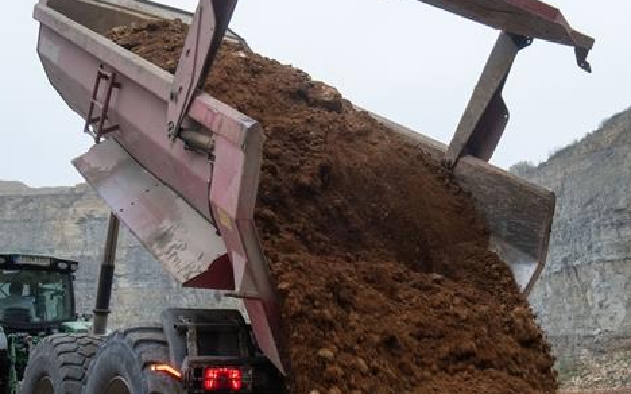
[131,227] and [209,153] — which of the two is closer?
[209,153]

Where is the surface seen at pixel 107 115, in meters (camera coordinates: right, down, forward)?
(-1.37, -0.54, 5.48)

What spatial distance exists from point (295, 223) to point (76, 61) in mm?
2666

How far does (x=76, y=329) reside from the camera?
23.5 feet

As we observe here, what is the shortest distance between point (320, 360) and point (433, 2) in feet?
6.64

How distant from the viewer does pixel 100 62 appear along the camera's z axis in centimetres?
558

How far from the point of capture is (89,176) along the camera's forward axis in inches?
217

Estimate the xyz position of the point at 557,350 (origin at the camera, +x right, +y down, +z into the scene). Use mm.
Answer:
(6736, 4275, 23600)

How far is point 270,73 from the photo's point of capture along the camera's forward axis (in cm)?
539

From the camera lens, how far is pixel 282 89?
205 inches

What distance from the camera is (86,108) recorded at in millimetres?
5839

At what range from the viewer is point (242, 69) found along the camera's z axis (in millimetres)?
5251

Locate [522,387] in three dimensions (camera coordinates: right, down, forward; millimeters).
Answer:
(940, 869, 3834)

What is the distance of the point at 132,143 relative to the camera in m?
5.20

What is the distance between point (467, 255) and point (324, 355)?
136 centimetres

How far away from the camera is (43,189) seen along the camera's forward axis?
44.6 meters

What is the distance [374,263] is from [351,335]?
0.58m

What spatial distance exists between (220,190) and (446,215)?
152 cm

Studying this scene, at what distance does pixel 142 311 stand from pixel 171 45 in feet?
103

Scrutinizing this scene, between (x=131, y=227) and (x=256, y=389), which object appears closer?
(x=256, y=389)

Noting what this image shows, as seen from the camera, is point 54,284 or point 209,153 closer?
point 209,153

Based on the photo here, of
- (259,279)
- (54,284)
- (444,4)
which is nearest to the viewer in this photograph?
(259,279)

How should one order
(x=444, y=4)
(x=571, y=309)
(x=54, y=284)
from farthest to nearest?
(x=571, y=309) > (x=54, y=284) > (x=444, y=4)
